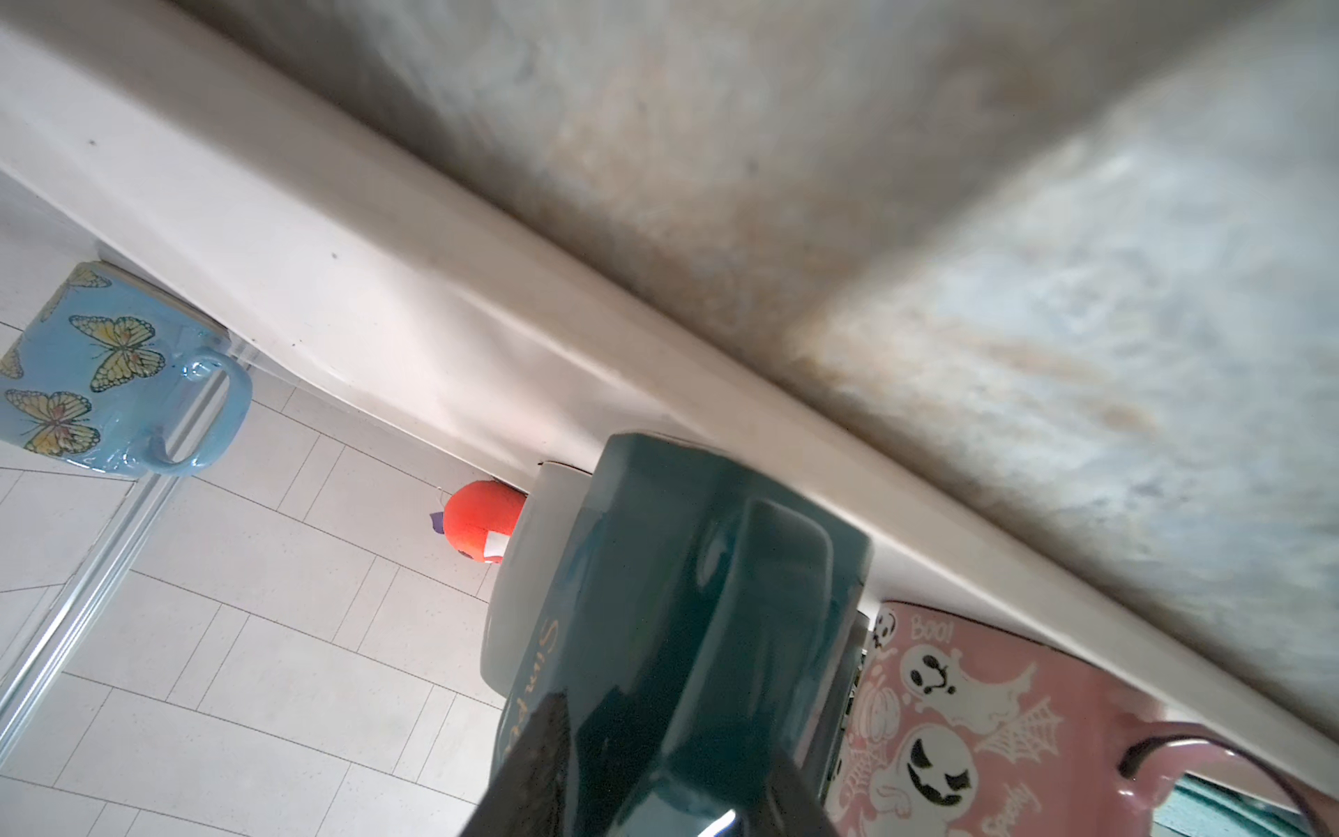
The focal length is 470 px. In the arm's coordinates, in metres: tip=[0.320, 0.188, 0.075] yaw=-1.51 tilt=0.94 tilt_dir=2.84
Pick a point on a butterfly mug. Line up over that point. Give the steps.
Butterfly mug: at (109, 367)
Where the gripper would land: (751, 448)
Error right in the image ≈ -0.369 m
Error up in the image ≈ -0.173 m (measured in the arm's xy plane; from this camera angle, the point appears above the landing spot)
Image right, in the arm's axes = (cos(yaw), sin(yaw)) = (cos(-1.51), sin(-1.51)) = (0.061, -0.998)
Image up, in the arm's axes = (-sin(yaw), cos(yaw)) = (0.998, 0.061)
Move = error right × image right + error up × image up = -0.369 × (0.061, -0.998) + (-0.173) × (0.998, 0.061) = (-0.195, 0.358) m
Target = tip + move = (0.320, 0.188) + (-0.195, 0.358) = (0.125, 0.546) m
Length of the move = √((-0.195)² + 0.358²) = 0.408 m
Lined up before the move (within 0.02 m)? 0.408 ≥ 0.02, so no
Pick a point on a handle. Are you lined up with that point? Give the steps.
Handle: at (206, 358)
Where the gripper would land: (751, 448)
Error right in the image ≈ -0.348 m
Error up in the image ≈ -0.202 m (measured in the arm's xy plane; from this camera angle, the point appears above the landing spot)
Image right, in the arm's axes = (cos(yaw), sin(yaw)) = (cos(-1.51), sin(-1.51)) = (0.061, -0.998)
Image up, in the arm's axes = (-sin(yaw), cos(yaw)) = (0.998, 0.061)
Move = error right × image right + error up × image up = -0.348 × (0.061, -0.998) + (-0.202) × (0.998, 0.061) = (-0.223, 0.335) m
Target = tip + move = (0.320, 0.188) + (-0.223, 0.335) = (0.097, 0.523) m
Length of the move = √((-0.223)² + 0.335²) = 0.402 m
Lined up (within 0.02 m)? 0.402 ≥ 0.02, so no
